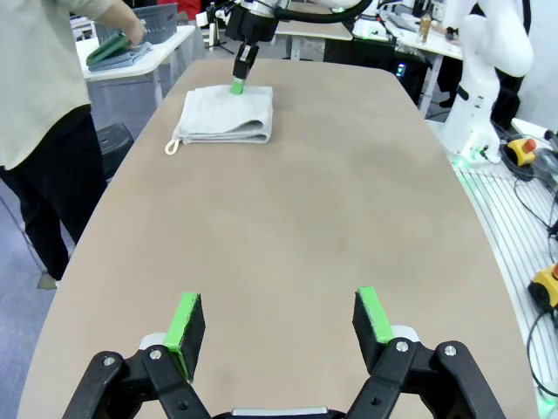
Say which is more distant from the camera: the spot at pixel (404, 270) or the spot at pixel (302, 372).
spot at pixel (404, 270)
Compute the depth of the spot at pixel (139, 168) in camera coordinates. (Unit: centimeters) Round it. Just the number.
49
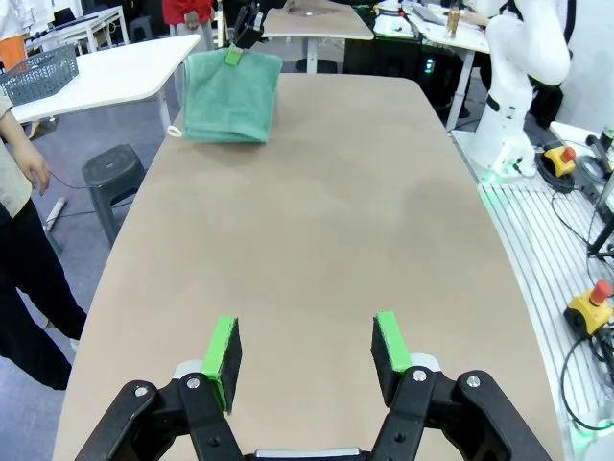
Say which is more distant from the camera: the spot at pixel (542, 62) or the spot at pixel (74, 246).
spot at pixel (74, 246)
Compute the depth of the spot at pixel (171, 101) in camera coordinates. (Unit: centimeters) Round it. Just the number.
261
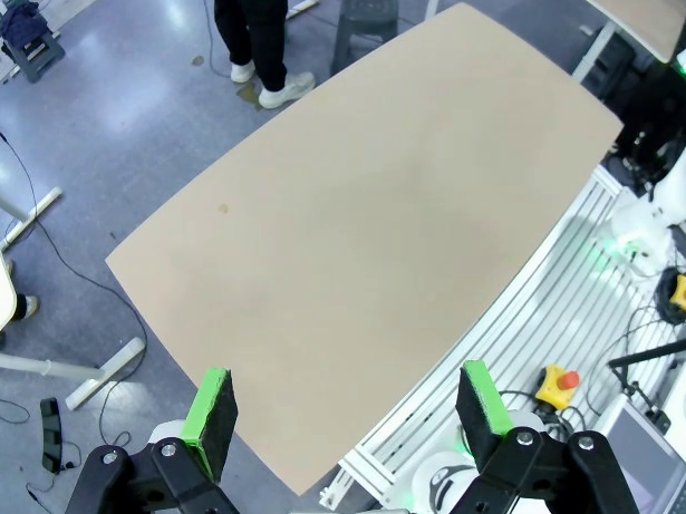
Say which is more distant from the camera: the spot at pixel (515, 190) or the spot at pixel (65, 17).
spot at pixel (65, 17)
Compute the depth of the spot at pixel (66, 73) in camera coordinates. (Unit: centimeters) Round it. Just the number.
210
